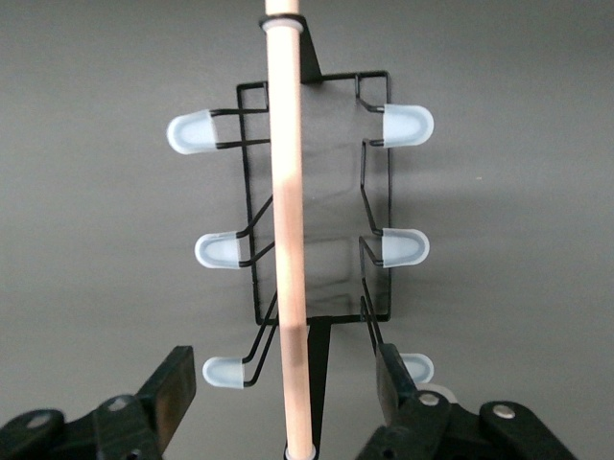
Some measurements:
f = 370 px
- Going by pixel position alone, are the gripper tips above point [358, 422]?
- yes
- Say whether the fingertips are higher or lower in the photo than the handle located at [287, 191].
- lower
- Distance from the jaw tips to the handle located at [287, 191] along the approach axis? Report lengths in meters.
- 0.012 m
